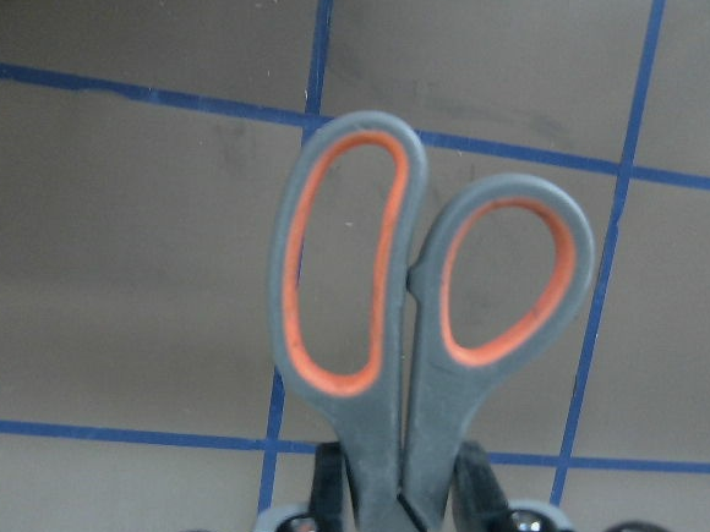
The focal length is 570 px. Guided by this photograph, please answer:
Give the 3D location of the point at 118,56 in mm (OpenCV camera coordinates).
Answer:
(-152, -135, 368)

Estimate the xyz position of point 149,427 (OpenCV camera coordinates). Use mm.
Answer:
(-149, 117, 411)

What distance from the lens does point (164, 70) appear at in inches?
14.68

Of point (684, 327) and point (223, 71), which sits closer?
point (223, 71)

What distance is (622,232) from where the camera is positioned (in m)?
0.438

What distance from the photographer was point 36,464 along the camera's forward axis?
1.323 feet

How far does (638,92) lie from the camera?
0.422m

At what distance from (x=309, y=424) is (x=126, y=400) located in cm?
13.3

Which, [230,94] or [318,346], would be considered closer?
[230,94]

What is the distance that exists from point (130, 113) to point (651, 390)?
45.1cm

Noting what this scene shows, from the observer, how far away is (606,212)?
43.4 centimetres

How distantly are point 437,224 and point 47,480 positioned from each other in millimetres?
393

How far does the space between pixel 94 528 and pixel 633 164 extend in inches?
19.17

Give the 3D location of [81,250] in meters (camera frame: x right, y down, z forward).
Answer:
(-0.185, -0.011, 0.384)

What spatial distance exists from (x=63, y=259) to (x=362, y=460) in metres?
0.316

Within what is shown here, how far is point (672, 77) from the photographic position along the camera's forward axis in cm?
42.3

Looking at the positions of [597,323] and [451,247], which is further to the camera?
[597,323]

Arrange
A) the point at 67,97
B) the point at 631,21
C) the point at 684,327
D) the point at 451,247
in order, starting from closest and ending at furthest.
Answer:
the point at 451,247 → the point at 67,97 → the point at 631,21 → the point at 684,327

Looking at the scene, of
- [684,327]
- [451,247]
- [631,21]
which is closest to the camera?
[451,247]

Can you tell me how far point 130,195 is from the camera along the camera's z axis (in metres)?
0.383

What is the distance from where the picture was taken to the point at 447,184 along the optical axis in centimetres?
41.3

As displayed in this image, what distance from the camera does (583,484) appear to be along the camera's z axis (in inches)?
18.56

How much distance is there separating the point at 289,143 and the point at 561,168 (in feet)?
0.658
